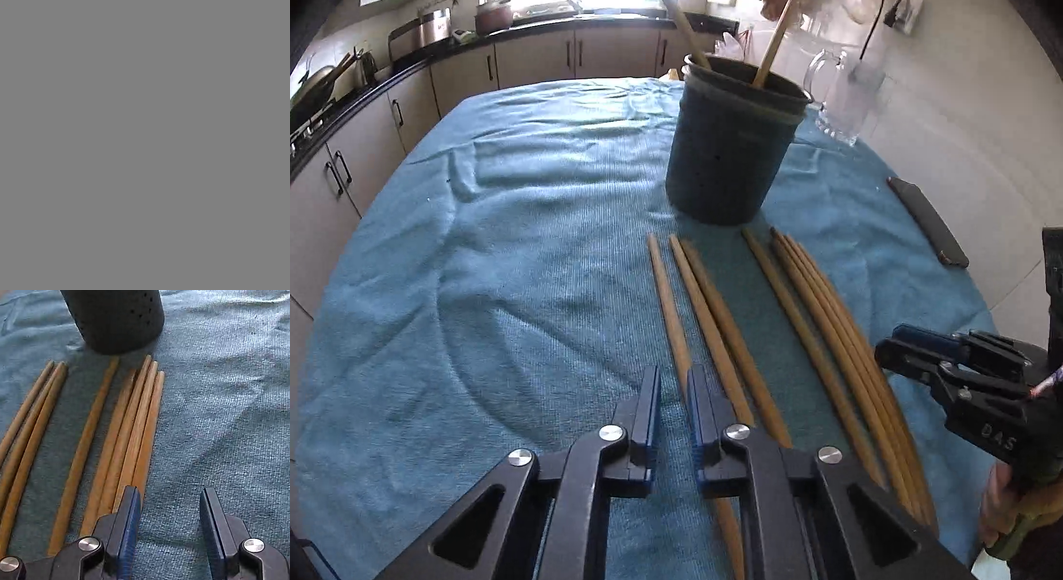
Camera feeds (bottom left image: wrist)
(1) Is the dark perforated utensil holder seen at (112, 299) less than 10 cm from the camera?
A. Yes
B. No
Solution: B
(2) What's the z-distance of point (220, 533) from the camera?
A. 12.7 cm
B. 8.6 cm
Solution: B
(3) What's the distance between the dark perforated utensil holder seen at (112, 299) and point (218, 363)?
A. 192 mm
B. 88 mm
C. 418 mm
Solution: B
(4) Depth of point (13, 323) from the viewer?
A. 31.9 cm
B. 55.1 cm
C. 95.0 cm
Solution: A
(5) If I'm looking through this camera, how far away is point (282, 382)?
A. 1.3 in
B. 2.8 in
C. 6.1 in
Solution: C
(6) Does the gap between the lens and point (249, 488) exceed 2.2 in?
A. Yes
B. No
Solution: A
